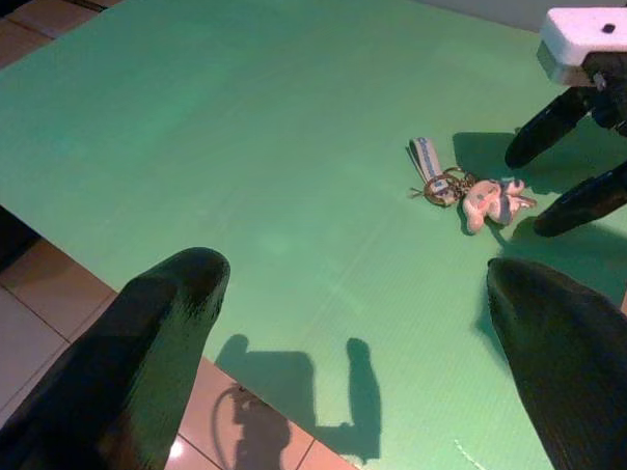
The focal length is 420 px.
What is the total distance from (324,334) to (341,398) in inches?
1.61

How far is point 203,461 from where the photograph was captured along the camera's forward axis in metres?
0.72

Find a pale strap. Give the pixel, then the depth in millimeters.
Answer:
(429,156), 340 millimeters

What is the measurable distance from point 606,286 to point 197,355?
29.1cm

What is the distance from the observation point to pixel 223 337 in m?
0.27

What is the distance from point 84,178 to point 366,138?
240 millimetres

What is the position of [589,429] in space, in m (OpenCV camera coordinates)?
(0.043, 0.031, 0.065)

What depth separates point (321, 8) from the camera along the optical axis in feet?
1.58

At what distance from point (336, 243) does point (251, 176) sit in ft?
0.31

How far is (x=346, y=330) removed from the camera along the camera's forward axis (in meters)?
0.27

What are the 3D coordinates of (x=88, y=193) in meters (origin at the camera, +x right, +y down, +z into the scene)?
(-0.182, -0.033, 0.341)

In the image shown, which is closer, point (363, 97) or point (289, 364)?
point (289, 364)

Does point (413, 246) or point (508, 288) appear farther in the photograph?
point (413, 246)

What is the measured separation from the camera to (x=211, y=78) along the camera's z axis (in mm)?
418

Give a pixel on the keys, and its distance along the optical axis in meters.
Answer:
[464,190], 0.323 meters

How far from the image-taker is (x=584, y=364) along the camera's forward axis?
6.6 centimetres

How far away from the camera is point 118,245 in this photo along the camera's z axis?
12.32 inches

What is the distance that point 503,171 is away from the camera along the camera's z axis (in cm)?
33.7

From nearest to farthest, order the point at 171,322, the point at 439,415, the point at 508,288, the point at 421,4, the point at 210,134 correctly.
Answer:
the point at 171,322, the point at 508,288, the point at 439,415, the point at 210,134, the point at 421,4
